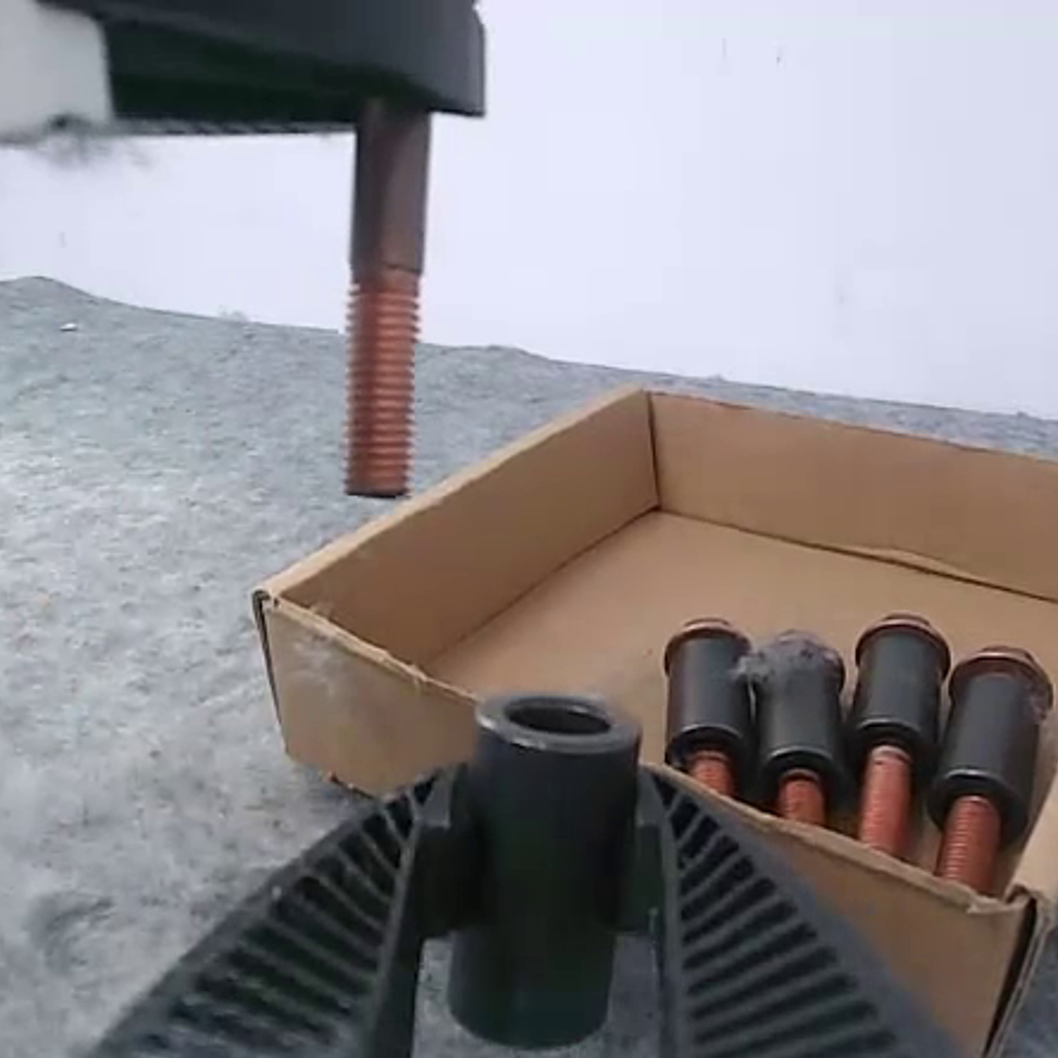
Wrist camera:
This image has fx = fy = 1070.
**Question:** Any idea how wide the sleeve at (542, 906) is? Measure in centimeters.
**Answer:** 1.6

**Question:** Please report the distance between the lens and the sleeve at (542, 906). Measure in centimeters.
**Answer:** 11.1

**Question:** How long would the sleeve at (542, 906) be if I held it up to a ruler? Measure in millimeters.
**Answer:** 37

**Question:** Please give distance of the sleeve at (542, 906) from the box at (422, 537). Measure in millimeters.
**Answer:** 142

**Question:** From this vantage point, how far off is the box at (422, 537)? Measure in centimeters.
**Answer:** 24.2

